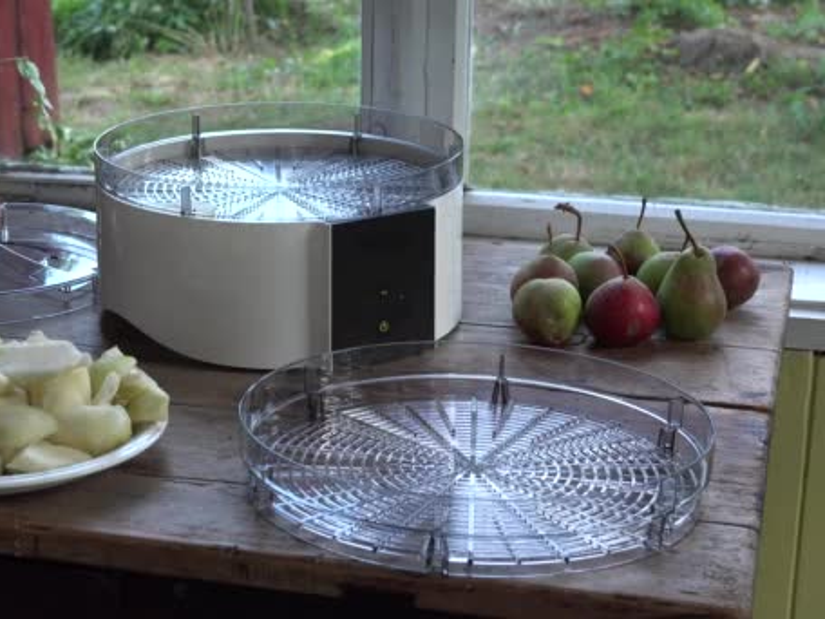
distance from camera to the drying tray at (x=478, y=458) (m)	1.77
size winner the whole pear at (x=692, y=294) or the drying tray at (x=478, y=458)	drying tray
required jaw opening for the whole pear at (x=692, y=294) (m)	0.05
